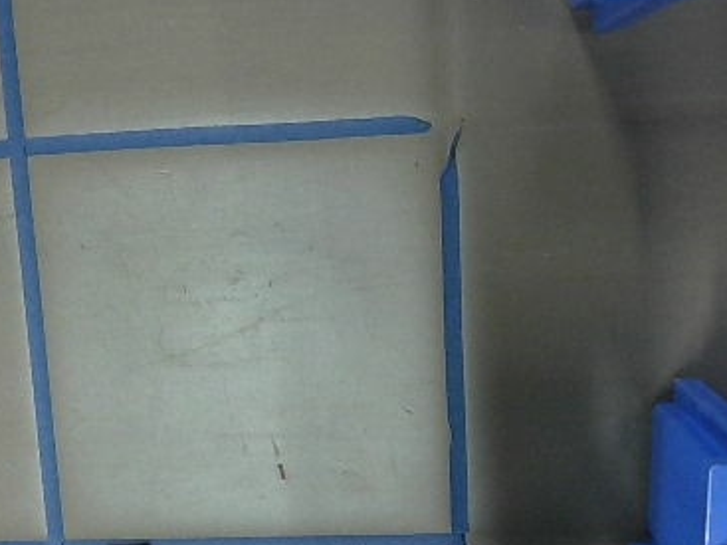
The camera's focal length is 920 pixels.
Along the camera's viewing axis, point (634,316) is 0.50 metres out.
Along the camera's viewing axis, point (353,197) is 0.50 metres out.
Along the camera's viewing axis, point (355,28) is 0.49 metres out.
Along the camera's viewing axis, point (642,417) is 0.51 metres out.
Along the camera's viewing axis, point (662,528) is 0.49 metres out.
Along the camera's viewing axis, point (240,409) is 0.52 metres out.
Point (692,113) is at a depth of 0.48 metres.
